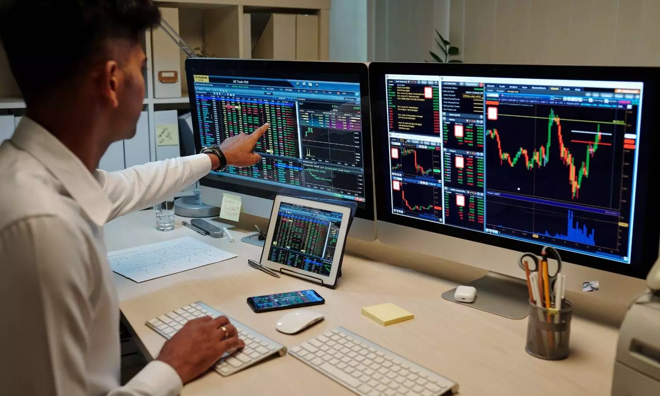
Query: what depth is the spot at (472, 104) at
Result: 5.9 feet.
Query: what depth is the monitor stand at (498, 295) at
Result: 6.2 feet.
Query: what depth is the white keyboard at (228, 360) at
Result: 5.4 feet.
